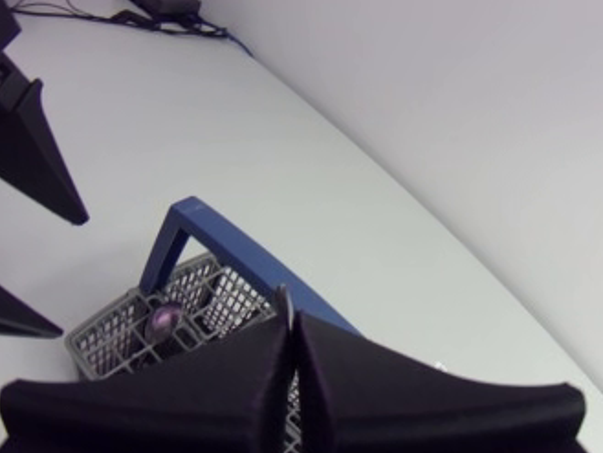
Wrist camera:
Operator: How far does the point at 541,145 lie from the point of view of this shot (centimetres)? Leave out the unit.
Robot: 56.5
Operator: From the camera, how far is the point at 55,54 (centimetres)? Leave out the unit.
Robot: 60.1
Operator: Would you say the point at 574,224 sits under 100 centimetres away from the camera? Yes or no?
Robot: yes
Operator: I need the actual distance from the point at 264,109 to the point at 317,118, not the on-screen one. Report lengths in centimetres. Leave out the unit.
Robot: 11.3
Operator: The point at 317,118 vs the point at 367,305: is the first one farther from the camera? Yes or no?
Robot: yes
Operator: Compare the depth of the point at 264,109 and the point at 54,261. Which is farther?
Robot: point at 264,109
